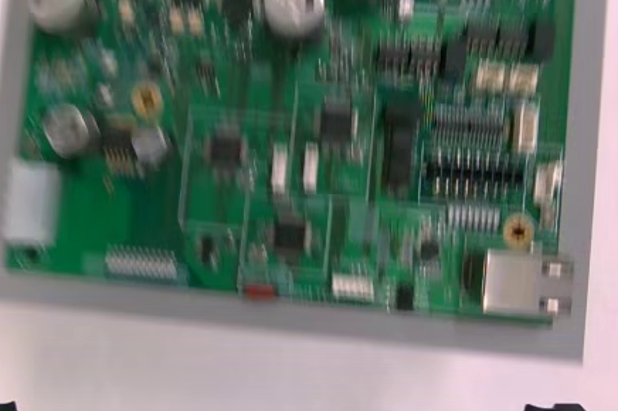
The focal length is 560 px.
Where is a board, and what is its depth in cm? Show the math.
Position in the image: (433, 135)
Edges: (31, 57), (567, 102)
Span in the image = √((567 − 31)² + (102 − 57)²) = 538 px
Actual span ≈ 17.0 cm
Distance = focal length × actual span / span in the image = 560 × 17.0 / 538 = 17.7 cm
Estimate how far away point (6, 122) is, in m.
0.178
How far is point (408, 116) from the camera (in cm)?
17.3
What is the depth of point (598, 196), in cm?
30.8
